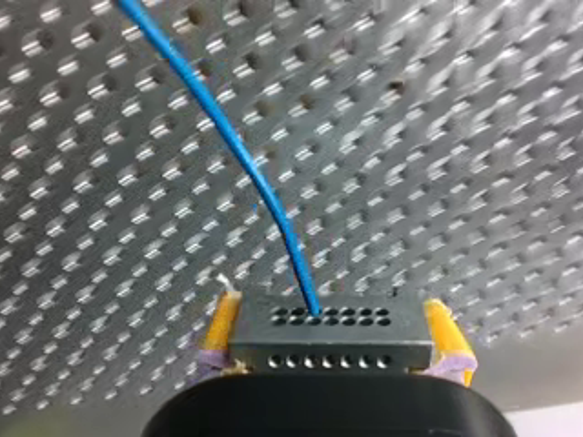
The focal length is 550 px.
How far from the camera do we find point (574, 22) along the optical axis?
222 millimetres

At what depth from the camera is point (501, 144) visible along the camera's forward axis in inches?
9.78

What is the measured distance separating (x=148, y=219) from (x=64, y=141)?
0.162 ft

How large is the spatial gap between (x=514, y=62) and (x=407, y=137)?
5.4 centimetres

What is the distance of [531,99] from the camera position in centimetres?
23.8

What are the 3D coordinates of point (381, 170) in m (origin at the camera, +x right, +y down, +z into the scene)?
(0.042, -0.023, 0.254)

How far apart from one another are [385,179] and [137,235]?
122 mm

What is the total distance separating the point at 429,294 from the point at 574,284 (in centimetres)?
8.0

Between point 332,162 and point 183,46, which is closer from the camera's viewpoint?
point 183,46

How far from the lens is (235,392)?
0.08 m

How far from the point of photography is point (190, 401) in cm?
8.0

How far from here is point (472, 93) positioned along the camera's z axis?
23.6 centimetres

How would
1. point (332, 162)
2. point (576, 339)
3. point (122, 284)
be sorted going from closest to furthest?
point (332, 162) → point (122, 284) → point (576, 339)

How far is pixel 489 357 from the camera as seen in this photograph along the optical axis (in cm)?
31.4

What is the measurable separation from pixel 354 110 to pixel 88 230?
0.14 metres

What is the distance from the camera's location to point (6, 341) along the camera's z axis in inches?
11.81

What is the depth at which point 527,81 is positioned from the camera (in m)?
0.23

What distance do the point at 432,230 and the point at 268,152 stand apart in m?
0.09

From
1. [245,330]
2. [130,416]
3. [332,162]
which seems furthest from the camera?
[130,416]

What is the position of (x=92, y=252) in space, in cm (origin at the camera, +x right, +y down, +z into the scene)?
(-9.7, 1.7, 27.4)

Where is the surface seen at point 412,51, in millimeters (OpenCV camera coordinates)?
(50, -69, 228)

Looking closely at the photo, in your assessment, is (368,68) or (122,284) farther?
(122,284)
